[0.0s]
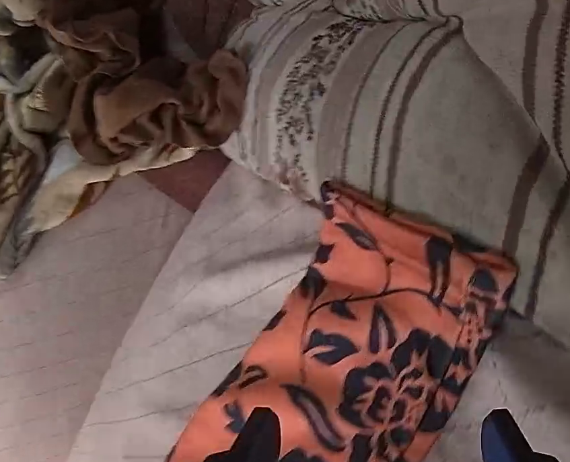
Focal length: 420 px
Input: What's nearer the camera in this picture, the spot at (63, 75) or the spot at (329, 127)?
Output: The spot at (329, 127) is closer.
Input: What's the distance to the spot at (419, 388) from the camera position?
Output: I'd say 16.2 cm.
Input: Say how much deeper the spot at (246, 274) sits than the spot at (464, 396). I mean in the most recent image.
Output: 17.4 cm, approximately.
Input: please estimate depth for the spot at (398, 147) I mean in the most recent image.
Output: Roughly 18.0 cm.
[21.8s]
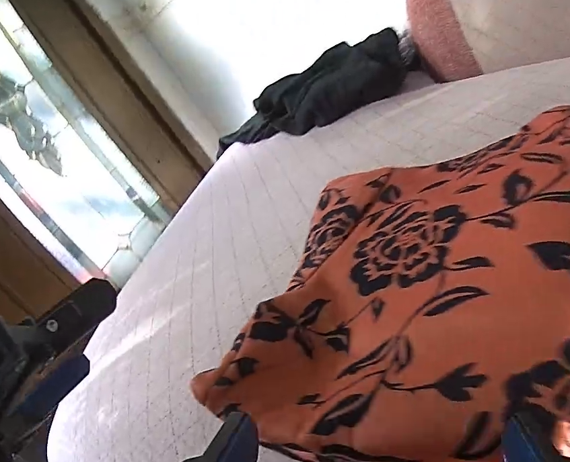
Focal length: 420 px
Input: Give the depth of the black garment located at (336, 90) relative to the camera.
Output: 64.1 cm or so.
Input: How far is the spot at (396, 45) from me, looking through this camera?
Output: Approximately 65.8 cm.
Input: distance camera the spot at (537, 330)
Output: Its depth is about 12.1 cm.
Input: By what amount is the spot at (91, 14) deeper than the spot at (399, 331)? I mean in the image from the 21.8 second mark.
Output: 92.2 cm.
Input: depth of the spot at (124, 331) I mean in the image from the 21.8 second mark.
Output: Around 47.1 cm.
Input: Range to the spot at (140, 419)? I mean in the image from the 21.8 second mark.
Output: About 30.6 cm.
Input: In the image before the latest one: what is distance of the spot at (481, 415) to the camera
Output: That's 13.9 cm.
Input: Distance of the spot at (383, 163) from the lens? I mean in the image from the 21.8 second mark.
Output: That's 40.2 cm.
